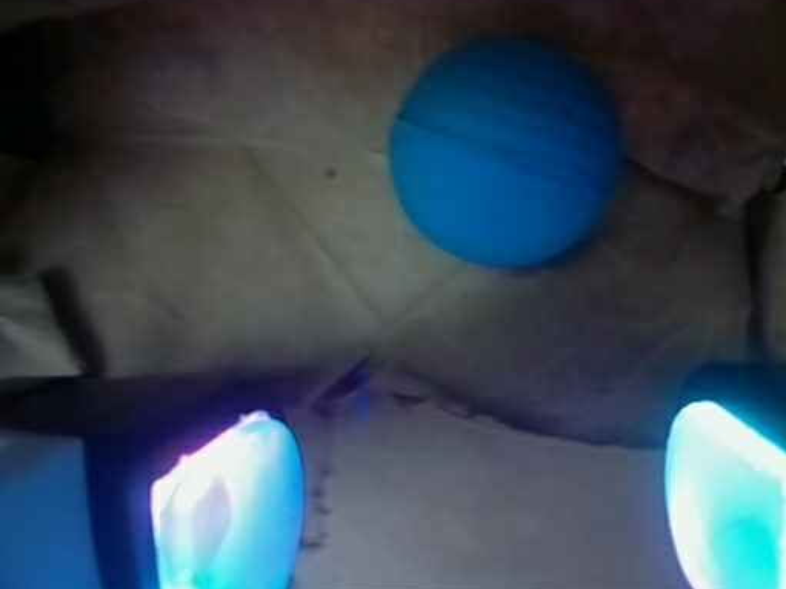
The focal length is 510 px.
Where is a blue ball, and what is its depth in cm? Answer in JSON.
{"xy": [508, 133], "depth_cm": 7.9}
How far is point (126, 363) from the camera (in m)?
0.09
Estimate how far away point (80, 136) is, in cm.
10.2
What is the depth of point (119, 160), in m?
0.10
